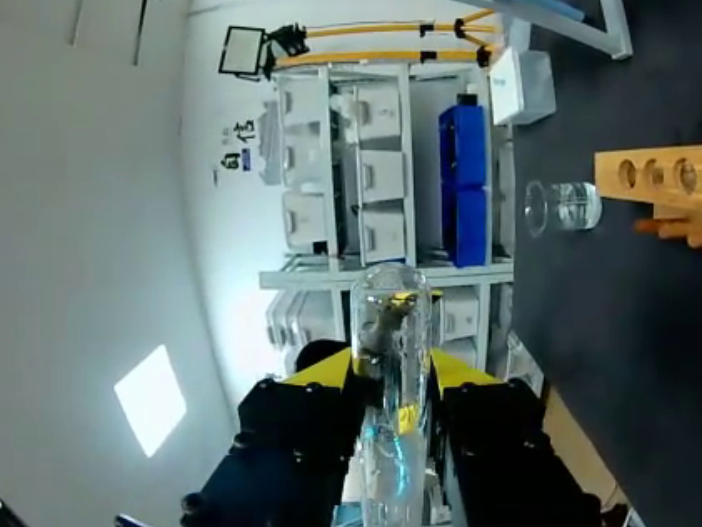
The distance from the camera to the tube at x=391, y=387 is 0.1 m.
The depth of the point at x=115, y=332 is 1.8 m.
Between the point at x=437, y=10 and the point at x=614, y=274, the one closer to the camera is the point at x=614, y=274.
